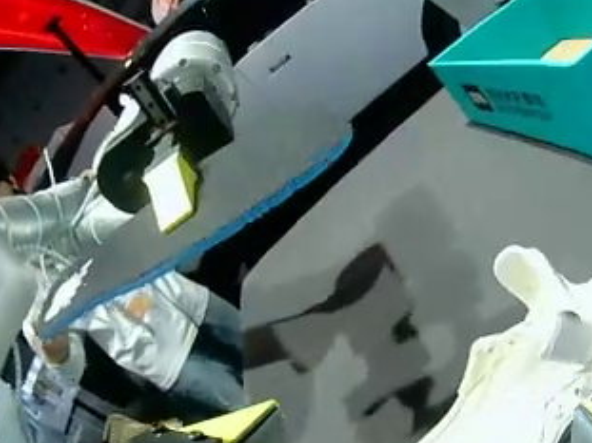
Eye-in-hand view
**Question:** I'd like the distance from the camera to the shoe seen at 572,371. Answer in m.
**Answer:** It's about 0.17 m away.

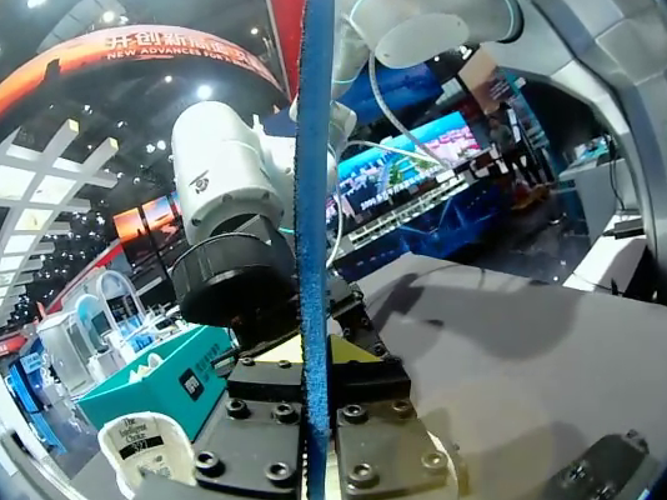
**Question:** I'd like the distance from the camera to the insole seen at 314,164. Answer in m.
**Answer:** It's about 0.06 m away.

